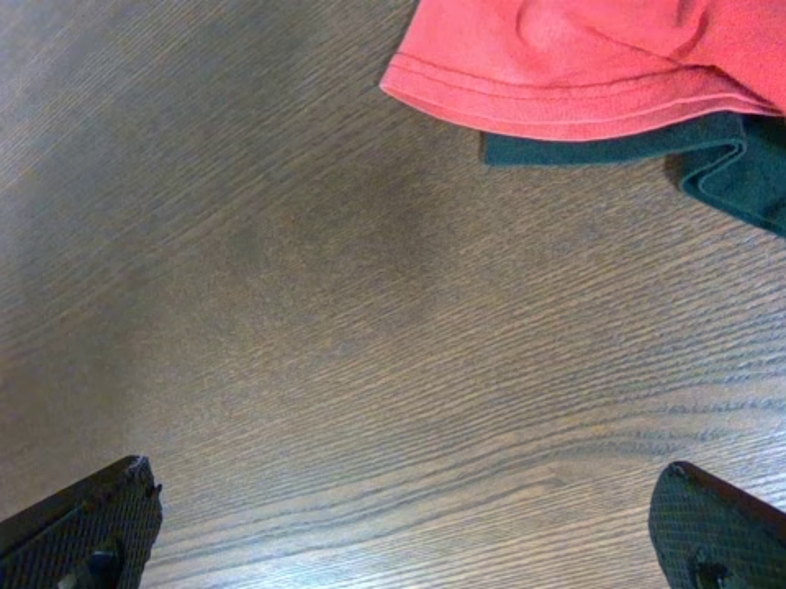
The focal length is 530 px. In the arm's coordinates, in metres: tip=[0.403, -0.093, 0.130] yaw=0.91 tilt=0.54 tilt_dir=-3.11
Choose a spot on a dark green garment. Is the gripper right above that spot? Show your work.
Dark green garment: pixel (754, 172)
Spot straight below the gripper: (523, 369)
Error right in the picture ≈ 0.081 m
Error up in the picture ≈ 0.077 m
Picture right, in the arm's axes = (cos(yaw), sin(yaw)) = (cos(0.91), sin(0.91)) = (0.614, 0.790)
Picture up, in the arm's axes = (-sin(yaw), cos(yaw)) = (-0.790, 0.614)
Move = error right * picture right + error up * picture up = 0.081 * (0.614, 0.790) + 0.077 * (-0.790, 0.614) = (-0.011, 0.111) m
Goal = tip + move = (0.403, -0.093) + (-0.011, 0.111) = (0.392, 0.018) m
Distance to move = sqrt((-0.011)^2 + 0.111^2) = 0.112 m
Lined up (within 0.02 m)? 0.112 >= 0.02, so no
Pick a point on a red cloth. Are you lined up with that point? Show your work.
Red cloth: pixel (582, 71)
Spot straight below the gripper: (523, 369)
Error right in the picture ≈ 0.022 m
Error up in the picture ≈ 0.120 m
Picture right, in the arm's axes = (cos(yaw), sin(yaw)) = (cos(0.91), sin(0.91)) = (0.614, 0.790)
Picture up, in the arm's axes = (-sin(yaw), cos(yaw)) = (-0.790, 0.614)
Move = error right * picture right + error up * picture up = 0.022 * (0.614, 0.790) + 0.120 * (-0.790, 0.614) = (-0.081, 0.091) m
Goal = tip + move = (0.403, -0.093) + (-0.081, 0.091) = (0.322, -0.002) m
Distance to move = sqrt((-0.081)^2 + 0.091^2) = 0.122 m
Lined up (within 0.02 m)? 0.122 >= 0.02, so no
